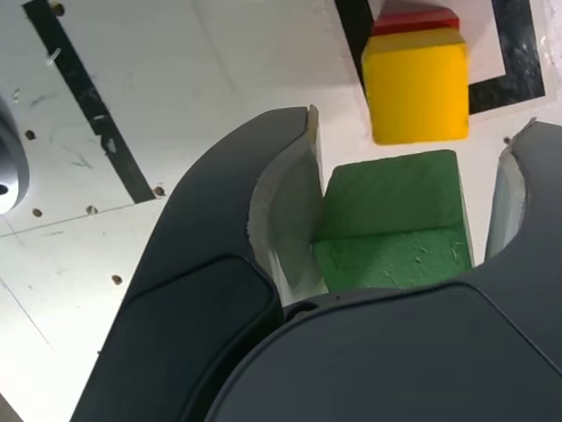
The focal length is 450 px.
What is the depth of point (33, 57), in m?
0.296
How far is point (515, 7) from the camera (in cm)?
23.3
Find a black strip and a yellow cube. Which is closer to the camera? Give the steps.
Black strip: at (38, 9), depth ≈ 28.1 cm
Yellow cube: at (415, 70), depth ≈ 17.9 cm
Comparison: 17.9 < 28.1
Answer: yellow cube
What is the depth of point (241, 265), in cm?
7.2
